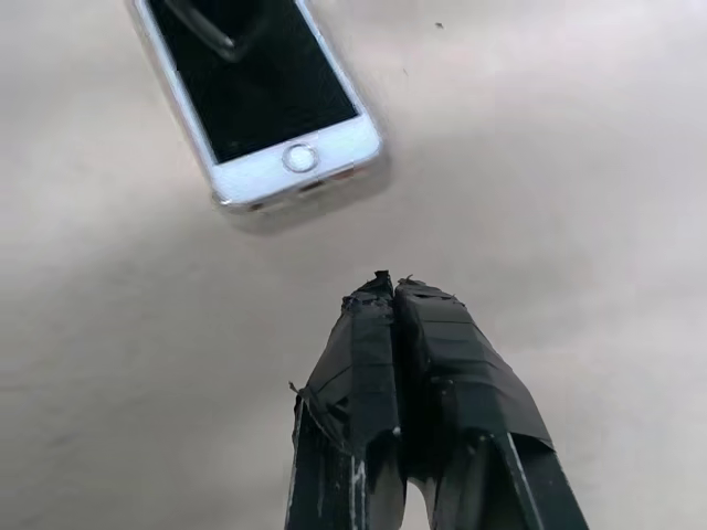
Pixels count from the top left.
1. Which has the lower depth value, the point at [443, 44] or the home button seen at [299, 158]?
home button seen at [299, 158]
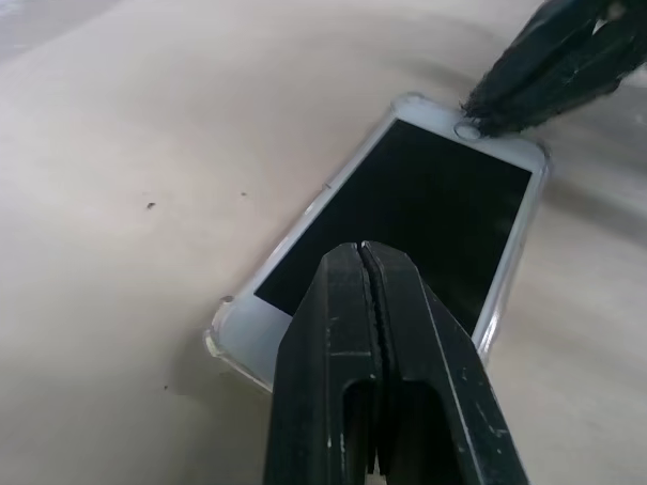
2. Which has the lower depth value, the point at [183, 124] or the point at [618, 338]?
point at [618, 338]
